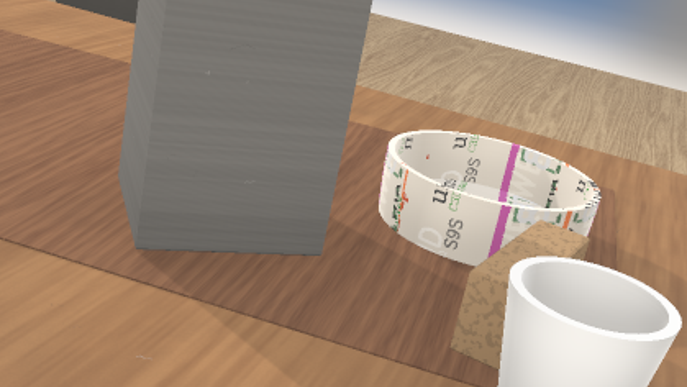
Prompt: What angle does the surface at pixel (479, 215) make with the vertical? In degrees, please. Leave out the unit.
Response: 2

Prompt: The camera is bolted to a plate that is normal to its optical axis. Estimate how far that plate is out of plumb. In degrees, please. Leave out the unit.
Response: 20

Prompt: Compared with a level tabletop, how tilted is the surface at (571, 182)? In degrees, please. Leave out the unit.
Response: 87

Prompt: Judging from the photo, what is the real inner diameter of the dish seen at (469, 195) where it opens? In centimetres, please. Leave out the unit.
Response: 9.0

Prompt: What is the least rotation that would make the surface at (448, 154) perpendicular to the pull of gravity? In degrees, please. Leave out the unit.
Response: 87

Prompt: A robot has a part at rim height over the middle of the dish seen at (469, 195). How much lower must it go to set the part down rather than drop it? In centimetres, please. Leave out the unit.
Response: 2.4

